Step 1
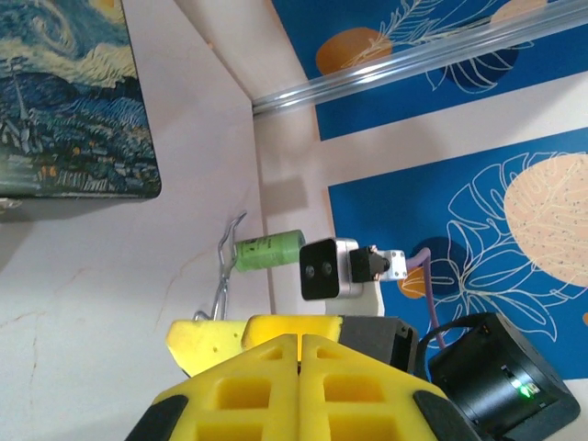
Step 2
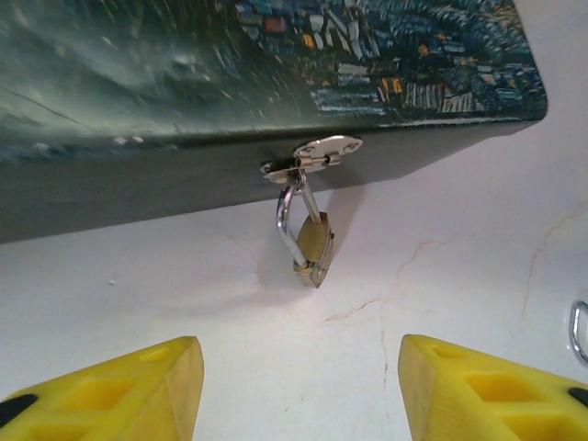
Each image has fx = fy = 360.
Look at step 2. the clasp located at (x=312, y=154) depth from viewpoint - 105 millimetres
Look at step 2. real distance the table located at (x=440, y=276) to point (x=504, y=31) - 136 millimetres
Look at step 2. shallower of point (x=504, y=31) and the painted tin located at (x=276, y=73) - the painted tin located at (x=276, y=73)
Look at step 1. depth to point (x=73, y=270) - 288 millimetres
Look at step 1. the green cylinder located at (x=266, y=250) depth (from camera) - 546 millimetres
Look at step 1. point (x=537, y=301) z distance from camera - 611 millimetres
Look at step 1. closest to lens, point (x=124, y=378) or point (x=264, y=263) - point (x=124, y=378)
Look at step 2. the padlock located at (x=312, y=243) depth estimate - 159 millimetres
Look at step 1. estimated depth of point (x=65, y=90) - 209 millimetres
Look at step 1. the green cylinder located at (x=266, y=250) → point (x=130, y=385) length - 270 millimetres
